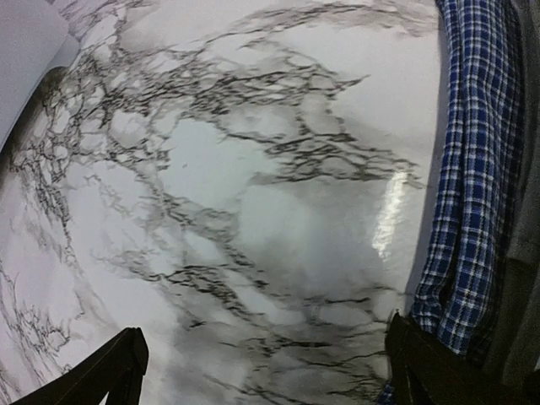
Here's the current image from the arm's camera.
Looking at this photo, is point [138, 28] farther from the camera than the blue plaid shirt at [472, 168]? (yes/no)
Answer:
Yes.
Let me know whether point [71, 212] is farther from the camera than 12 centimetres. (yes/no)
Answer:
Yes.
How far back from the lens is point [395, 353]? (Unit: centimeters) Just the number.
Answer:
9
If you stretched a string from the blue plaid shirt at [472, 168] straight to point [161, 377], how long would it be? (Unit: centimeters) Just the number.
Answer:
16
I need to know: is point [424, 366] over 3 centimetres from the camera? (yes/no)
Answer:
Yes.
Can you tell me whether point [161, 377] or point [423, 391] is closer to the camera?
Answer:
point [423, 391]
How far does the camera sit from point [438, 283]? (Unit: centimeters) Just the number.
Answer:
8
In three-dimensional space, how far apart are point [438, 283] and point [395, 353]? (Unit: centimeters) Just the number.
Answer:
3
